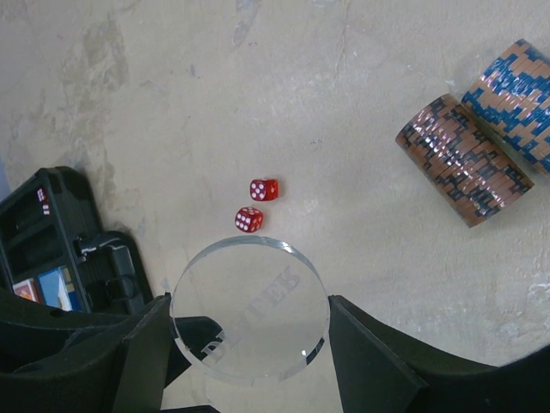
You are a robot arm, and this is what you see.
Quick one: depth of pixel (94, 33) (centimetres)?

41.8 cm.

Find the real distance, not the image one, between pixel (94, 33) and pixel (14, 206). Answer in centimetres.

26.8 cm.

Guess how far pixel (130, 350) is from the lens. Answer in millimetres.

87 mm.

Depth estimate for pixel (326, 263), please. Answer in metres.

0.304 m.

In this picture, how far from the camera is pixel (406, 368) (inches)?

2.9 in.

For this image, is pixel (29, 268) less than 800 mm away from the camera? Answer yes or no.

Yes.

